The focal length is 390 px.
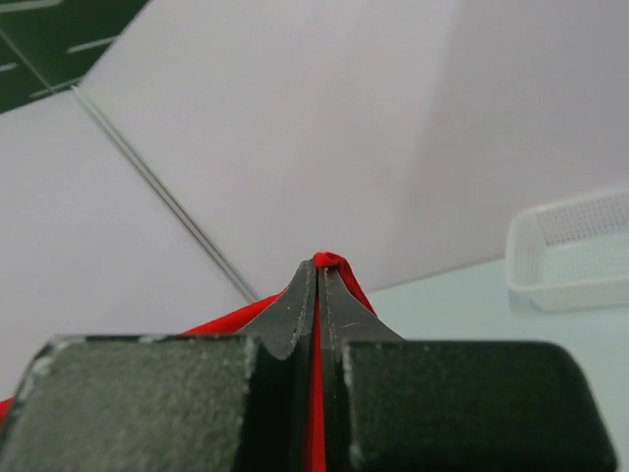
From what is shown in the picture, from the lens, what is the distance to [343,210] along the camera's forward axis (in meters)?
0.99

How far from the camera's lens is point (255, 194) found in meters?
1.04

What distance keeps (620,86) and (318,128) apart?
1.965 ft

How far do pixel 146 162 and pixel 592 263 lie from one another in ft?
3.85

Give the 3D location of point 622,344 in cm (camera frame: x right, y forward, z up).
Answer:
(52.9, 63.2, -19.3)

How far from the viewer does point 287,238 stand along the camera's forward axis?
1.10 metres

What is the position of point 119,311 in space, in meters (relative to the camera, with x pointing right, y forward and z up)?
(-0.523, 0.961, -0.201)

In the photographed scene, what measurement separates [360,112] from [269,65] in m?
0.23

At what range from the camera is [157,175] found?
1102 millimetres

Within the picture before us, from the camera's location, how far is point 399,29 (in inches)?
28.62

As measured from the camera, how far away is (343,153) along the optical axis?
2.963 feet

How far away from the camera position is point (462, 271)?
100.9 cm

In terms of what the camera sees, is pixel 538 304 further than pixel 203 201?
No

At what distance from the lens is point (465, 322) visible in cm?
87.7

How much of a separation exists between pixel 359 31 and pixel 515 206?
525mm

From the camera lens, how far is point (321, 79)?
0.82 meters

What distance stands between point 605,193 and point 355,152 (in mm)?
549

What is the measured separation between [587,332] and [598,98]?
44.6 centimetres

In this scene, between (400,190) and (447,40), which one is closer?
(447,40)

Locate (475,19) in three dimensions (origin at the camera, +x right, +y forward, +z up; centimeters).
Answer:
(29.1, 68.4, 40.1)

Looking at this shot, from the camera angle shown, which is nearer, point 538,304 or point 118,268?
point 538,304
